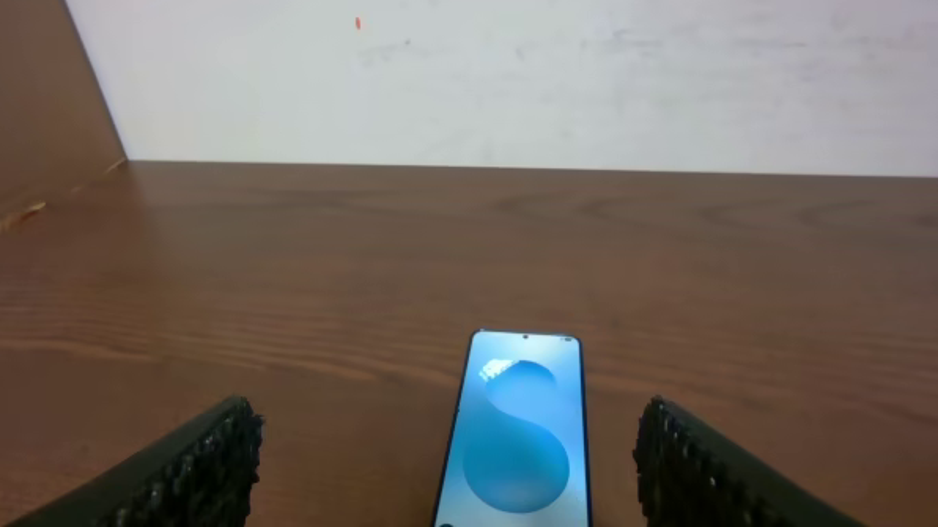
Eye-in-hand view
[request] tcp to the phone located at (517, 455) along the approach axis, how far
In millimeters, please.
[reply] 122mm
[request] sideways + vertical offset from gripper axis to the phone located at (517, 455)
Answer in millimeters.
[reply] right 35mm, then down 146mm
